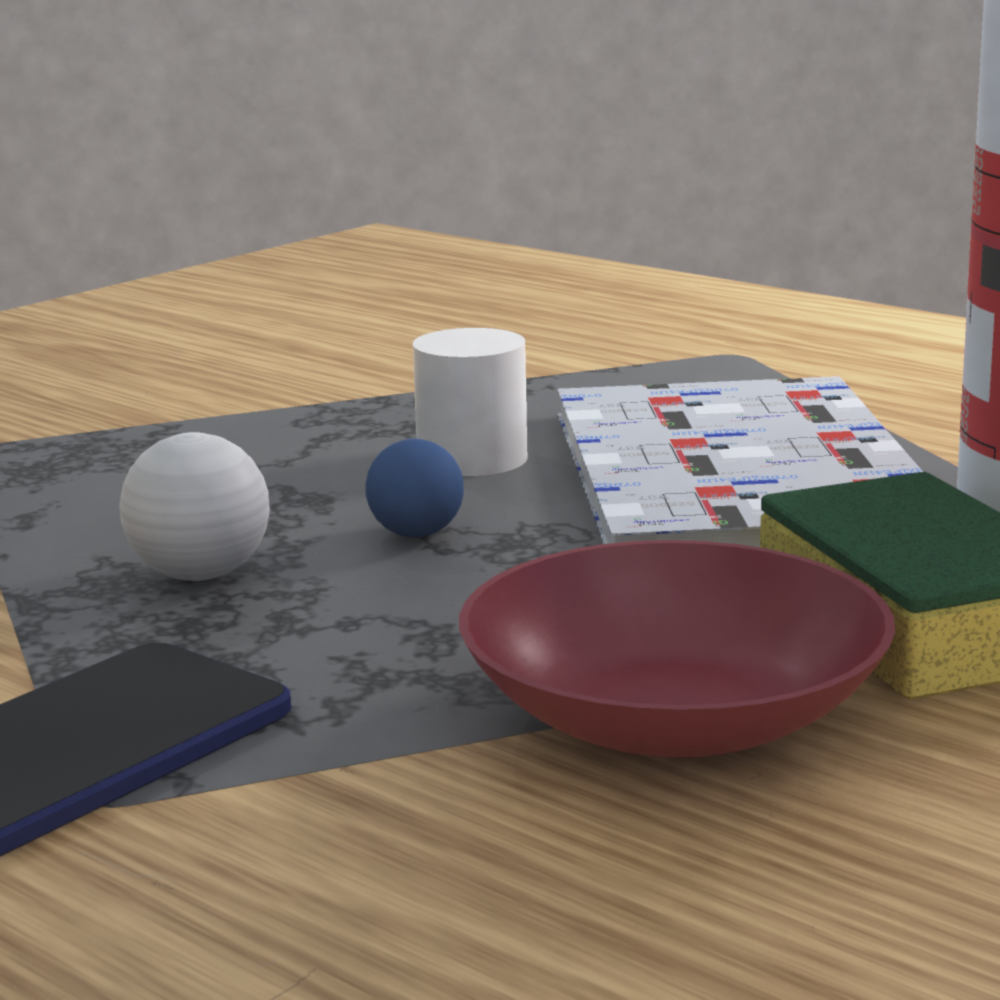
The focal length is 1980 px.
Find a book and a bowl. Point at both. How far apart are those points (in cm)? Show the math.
Book: at (717, 452), depth ≈ 85.6 cm
Bowl: at (676, 643), depth ≈ 68.1 cm
Offset across the image ≈ 7.7 cm
Depth offset = 85.6 − 68.1 = 17.5 cm
Straight-line distance = √(offset across the image² + depth offset²) = √(7.7² + 17.5²) = 19.1 cm
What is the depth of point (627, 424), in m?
0.897
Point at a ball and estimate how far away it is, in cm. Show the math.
Location: (414, 488)
Edge pixels: (365, 488), (463, 488)
Size in the image = 463 − 365 = 98 px
Real size ≈ 3.9 cm
Depth = focal length × real size / size in the image = 1980 × 3.9 / 98 = 78.8 cm
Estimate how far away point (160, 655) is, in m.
0.677
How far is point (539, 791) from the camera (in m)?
0.596
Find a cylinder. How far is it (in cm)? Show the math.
Location: (473, 397)
Edge pixels: (468, 328), (471, 475)
Size in the image = √((471 − 468)² + (475 − 328)²) = 147 px
Real size ≈ 6.9 cm
Depth = focal length × real size / size in the image = 1980 × 6.9 / 147 = 92.9 cm
